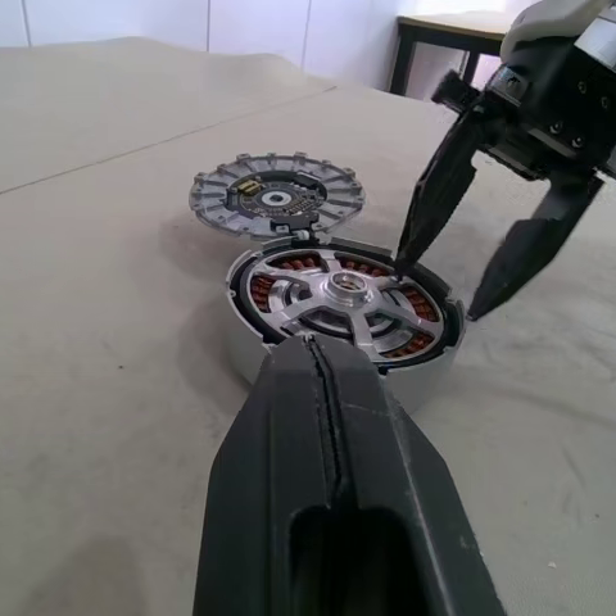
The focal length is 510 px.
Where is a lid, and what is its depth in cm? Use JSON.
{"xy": [272, 195], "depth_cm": 26.5}
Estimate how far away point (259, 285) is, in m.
0.201
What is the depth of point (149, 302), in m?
0.220
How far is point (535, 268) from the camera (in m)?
0.202
